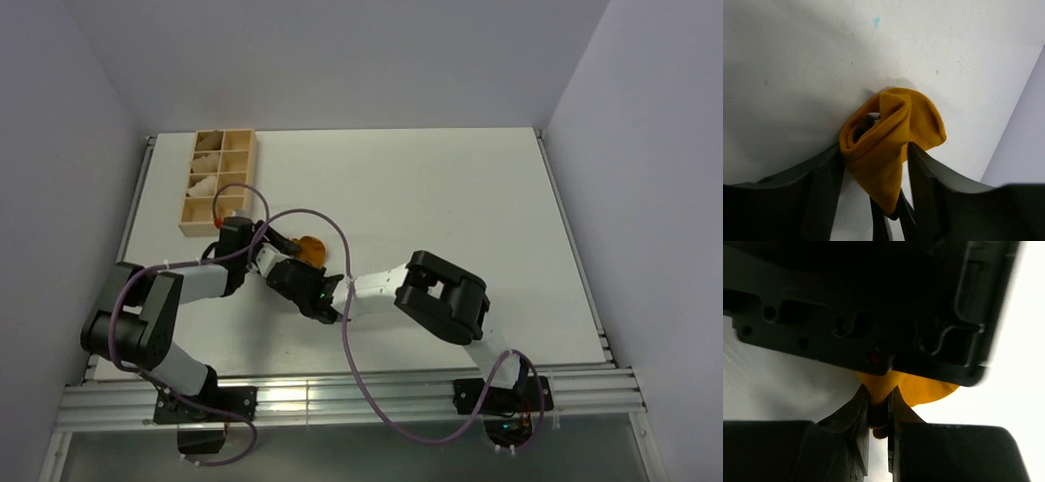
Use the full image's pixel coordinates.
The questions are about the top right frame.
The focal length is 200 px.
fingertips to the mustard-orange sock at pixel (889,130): 2.5 cm
